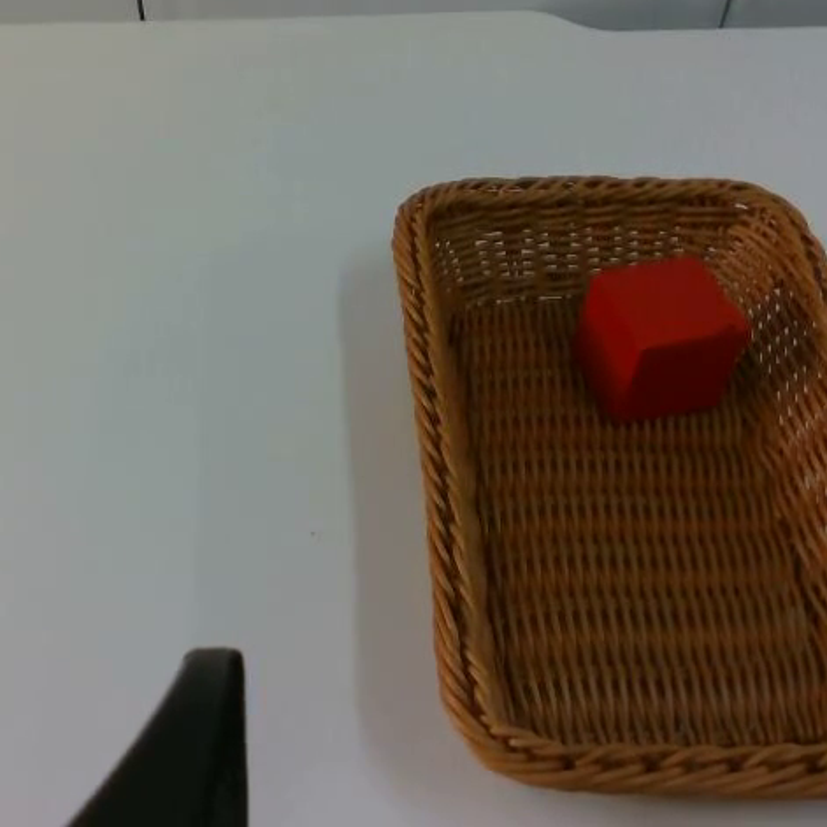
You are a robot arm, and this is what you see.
Q1. how far is the cube @ (657, 336) from the basket @ (425, 425) in real life
No need to be exact.
A1. About 11 centimeters, straight-line.

Q2. Edge to edge, how wide is the cube @ (657, 336)? No need to be exact.
A2. That'd be about 7 centimeters.

Q3. From this vantage point, how far off is the cube @ (657, 336)? No need to be exact.
A3. Its depth is about 45 centimeters.

